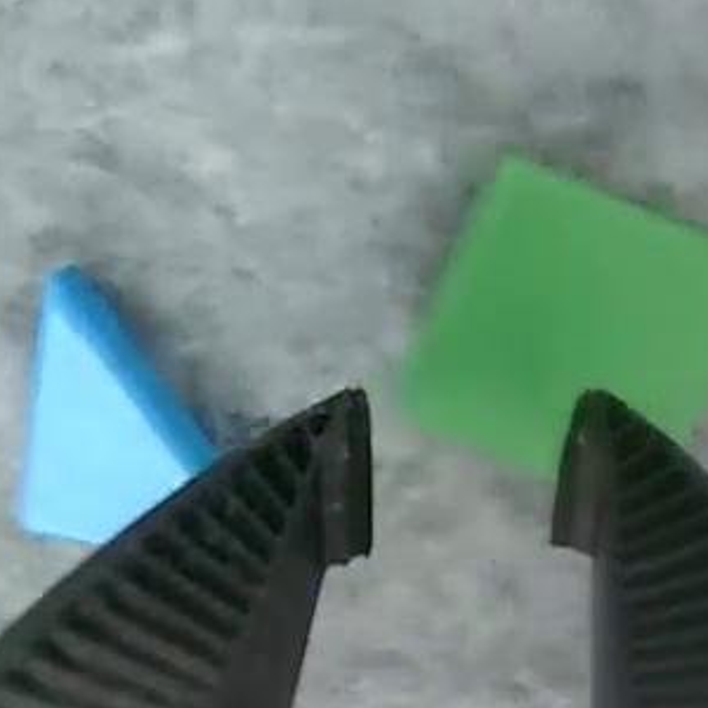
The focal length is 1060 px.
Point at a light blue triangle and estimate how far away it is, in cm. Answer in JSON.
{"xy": [95, 411], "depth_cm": 13.2}
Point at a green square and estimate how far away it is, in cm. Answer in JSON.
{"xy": [586, 310], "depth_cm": 12.9}
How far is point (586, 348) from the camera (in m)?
0.130
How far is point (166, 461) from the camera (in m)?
0.134
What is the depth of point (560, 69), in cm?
13.1
